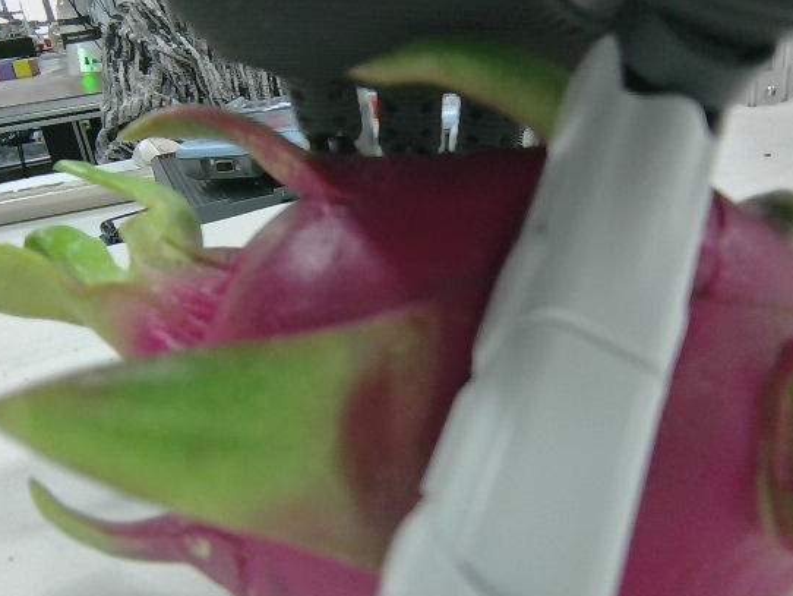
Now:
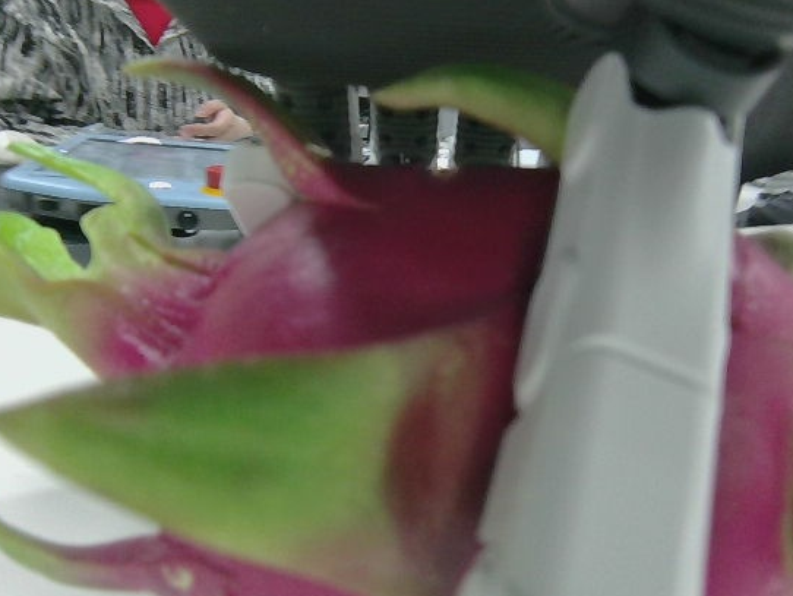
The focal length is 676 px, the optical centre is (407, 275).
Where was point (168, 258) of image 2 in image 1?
moved
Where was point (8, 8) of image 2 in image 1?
[121, 31]
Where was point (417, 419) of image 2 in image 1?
moved
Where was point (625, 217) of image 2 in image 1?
moved
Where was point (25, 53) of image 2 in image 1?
[144, 70]
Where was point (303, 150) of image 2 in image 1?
moved
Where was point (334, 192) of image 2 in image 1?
moved
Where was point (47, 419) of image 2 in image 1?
moved
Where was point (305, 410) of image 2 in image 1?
moved
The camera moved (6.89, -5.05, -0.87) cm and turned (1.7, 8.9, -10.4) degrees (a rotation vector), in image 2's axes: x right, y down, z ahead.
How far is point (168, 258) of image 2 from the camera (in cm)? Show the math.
Match in image 1: it moved, so can't triangulate
Depth by eye ~ 11.8 cm
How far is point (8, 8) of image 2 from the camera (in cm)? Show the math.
Match in image 1: (121, 31)
Lens distortion: small
With the camera's turn undone = (121, 31) rotated by (-1.7, -8.9, 10.4) degrees = (45, -25)
Parallax in x = 45 - 8 = 37 px
Pixels from centre = 45 - 407 = -362 px
Depth = (focal length * move right - pixels from centre * move ahead) / parallax = (676 * 6.89 - (-362) * (-0.87)) / 37 = (4657.64 - 314.94) / 37 = 4342.7 / 37 = 117.4 cm
